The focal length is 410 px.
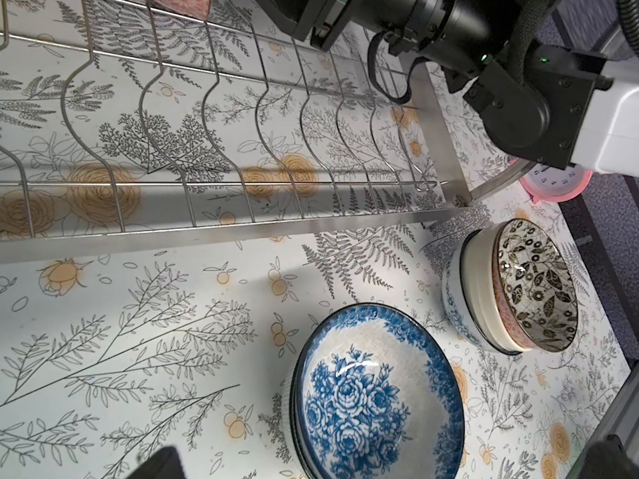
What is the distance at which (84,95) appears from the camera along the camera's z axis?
29.5cm

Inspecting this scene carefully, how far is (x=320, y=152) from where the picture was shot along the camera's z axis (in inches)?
15.32

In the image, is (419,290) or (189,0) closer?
(189,0)

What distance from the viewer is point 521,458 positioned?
402mm

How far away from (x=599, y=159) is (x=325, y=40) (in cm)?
19.4

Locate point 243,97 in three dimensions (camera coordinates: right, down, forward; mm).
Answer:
(-62, -115, 363)

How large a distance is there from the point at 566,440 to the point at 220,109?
1.652 feet

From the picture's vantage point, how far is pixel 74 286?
258 millimetres

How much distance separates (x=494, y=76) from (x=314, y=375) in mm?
216

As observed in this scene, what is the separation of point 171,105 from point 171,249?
4.19 inches

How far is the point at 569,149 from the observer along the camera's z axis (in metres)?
0.240

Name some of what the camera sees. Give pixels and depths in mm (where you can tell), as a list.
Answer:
- blue-and-white bowl [377,411]: 293 mm
- pink alarm clock [556,180]

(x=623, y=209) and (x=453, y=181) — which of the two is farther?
(x=623, y=209)

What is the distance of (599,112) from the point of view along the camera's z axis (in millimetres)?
226

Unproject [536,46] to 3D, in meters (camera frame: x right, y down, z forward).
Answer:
(0.147, -0.121, 0.253)

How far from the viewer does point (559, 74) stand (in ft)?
0.746

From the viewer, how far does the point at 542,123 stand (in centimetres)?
23.6

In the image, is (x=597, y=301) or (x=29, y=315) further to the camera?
(x=597, y=301)
